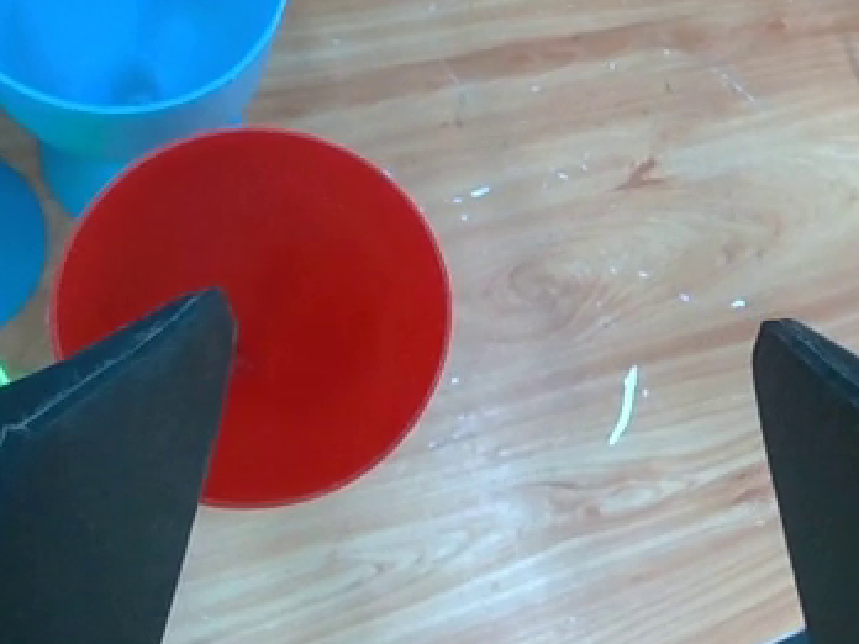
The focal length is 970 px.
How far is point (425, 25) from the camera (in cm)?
41.4
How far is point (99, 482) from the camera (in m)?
0.102
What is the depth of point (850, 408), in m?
0.109
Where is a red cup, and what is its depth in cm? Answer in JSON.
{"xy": [267, 215], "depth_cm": 25.0}
